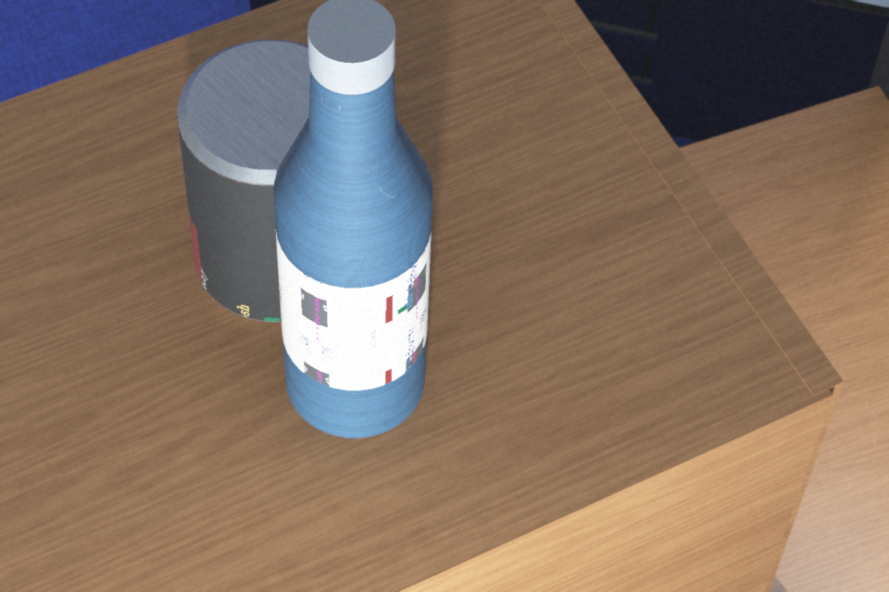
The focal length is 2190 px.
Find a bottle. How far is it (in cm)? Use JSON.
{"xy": [353, 234], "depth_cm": 80.5}
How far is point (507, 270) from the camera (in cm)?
97.4
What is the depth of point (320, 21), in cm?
75.0
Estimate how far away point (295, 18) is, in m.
1.05
